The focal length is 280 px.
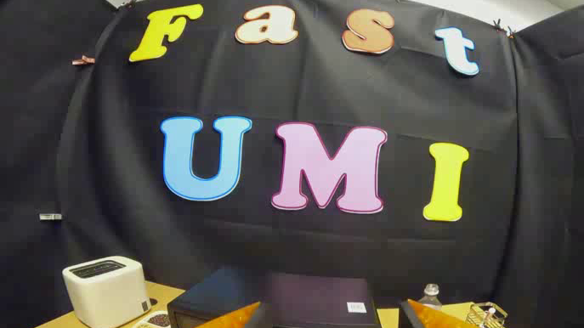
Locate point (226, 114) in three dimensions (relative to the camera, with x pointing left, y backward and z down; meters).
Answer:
(0.230, -0.940, -0.200)

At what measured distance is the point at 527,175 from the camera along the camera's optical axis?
0.841 meters

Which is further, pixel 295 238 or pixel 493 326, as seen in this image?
pixel 295 238

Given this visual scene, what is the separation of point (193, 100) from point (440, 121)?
90.9cm

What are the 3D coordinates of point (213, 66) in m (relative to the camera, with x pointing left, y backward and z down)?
(0.304, -0.968, -0.422)

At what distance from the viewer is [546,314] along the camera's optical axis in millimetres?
557

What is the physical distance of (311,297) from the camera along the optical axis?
41.7 cm

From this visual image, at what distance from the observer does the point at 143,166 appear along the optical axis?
36.20 inches

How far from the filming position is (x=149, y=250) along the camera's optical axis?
0.873 metres

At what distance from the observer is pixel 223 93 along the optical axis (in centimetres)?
95.2

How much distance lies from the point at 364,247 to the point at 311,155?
0.396 metres

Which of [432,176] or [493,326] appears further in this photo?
[432,176]

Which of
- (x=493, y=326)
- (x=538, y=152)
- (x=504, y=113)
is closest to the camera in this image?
(x=493, y=326)

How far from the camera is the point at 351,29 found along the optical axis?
0.985 m

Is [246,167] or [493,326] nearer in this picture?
[493,326]

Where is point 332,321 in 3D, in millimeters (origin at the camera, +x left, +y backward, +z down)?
(-50, -332, 255)

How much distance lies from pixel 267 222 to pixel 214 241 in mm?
199

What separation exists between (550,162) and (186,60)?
151.0cm

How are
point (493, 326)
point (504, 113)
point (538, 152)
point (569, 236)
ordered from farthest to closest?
1. point (504, 113)
2. point (538, 152)
3. point (569, 236)
4. point (493, 326)

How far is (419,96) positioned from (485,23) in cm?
73.8

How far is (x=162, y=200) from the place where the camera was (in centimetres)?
90.2

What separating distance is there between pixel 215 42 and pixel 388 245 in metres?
1.084

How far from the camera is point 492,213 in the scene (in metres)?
0.873
